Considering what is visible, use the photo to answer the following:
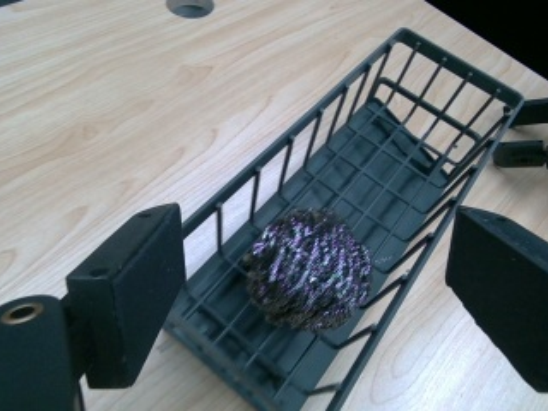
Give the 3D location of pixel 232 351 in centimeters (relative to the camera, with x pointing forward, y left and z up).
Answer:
(20.8, 2.3, -8.2)

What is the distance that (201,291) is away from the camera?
22.8cm

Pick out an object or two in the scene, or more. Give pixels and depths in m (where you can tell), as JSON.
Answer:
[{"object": "round metal scouring ball", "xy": [309, 268], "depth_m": 0.166}, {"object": "dark wire basket", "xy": [406, 59]}]

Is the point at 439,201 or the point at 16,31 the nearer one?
the point at 439,201

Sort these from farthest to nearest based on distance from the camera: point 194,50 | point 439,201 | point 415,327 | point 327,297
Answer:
point 194,50, point 439,201, point 415,327, point 327,297

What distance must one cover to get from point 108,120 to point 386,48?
0.22 meters

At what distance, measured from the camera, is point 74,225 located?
257 millimetres

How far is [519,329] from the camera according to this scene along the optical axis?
0.244ft

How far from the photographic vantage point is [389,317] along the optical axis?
14.8cm

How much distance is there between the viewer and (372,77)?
1.223 feet

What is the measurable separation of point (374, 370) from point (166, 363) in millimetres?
128

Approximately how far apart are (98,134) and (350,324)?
0.24 m

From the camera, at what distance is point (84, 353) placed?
6.7cm

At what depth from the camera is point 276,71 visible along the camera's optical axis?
1.182ft

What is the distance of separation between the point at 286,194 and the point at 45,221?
0.551 ft

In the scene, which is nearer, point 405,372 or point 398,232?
point 405,372

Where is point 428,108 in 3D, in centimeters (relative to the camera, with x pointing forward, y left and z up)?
(27.2, -11.4, 7.1)

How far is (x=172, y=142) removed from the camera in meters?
0.30
